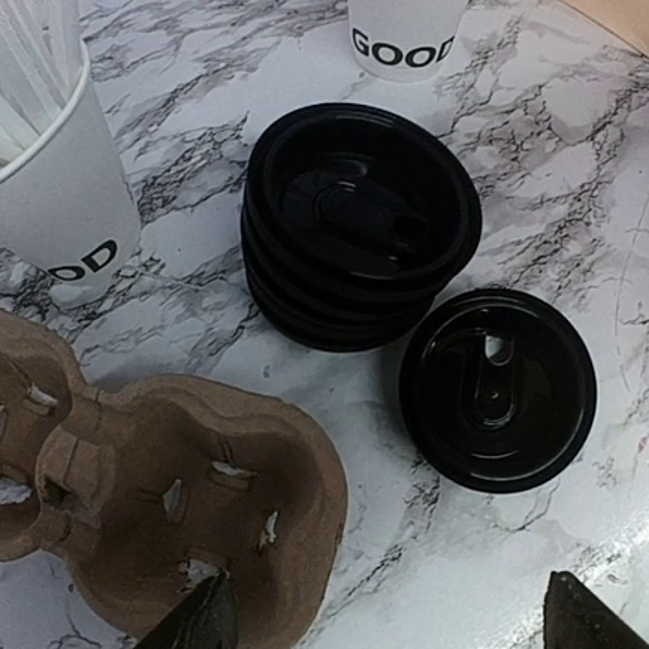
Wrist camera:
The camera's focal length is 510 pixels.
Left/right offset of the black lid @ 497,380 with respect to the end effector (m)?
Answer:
0.05 m to the right.
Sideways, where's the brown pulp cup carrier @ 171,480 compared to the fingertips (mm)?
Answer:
96 mm to the left.
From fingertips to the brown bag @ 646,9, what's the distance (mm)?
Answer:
430 mm.
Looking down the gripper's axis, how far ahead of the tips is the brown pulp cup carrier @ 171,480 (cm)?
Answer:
10 cm.
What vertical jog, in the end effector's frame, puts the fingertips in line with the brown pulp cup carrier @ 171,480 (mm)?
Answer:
55 mm down.
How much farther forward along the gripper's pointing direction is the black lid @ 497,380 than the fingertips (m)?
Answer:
0.14 m.
